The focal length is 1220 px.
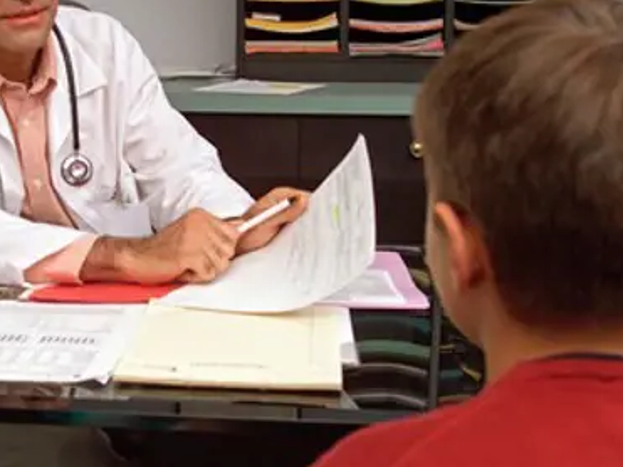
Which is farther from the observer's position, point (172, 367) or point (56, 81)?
point (56, 81)

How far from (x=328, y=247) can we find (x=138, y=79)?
79 cm

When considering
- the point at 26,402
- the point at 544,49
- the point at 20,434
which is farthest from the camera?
the point at 20,434

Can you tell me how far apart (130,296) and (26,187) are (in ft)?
1.98

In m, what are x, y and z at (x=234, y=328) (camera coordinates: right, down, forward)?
(-0.08, 0.10, 1.26)

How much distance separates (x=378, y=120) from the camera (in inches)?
104

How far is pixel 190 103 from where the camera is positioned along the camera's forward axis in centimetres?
263

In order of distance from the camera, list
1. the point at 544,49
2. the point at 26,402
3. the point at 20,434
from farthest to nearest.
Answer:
the point at 20,434, the point at 26,402, the point at 544,49

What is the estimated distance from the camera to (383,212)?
2.71 meters

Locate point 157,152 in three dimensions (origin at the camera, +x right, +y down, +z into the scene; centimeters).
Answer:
(-26, -14, 205)

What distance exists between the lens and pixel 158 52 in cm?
307

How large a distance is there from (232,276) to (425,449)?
2.51 ft

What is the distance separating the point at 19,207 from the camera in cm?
189

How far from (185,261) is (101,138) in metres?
0.64

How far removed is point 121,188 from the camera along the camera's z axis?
2027mm

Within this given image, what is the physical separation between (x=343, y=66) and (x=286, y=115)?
0.94 feet

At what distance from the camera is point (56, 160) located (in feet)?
6.41

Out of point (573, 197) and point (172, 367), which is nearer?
point (573, 197)

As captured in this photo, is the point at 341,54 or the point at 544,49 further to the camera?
the point at 341,54

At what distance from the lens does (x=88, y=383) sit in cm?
110

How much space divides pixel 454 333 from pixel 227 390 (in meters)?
0.31

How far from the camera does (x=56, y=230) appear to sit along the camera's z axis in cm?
152

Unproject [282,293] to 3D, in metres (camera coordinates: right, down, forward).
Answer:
(-0.03, 0.07, 1.35)
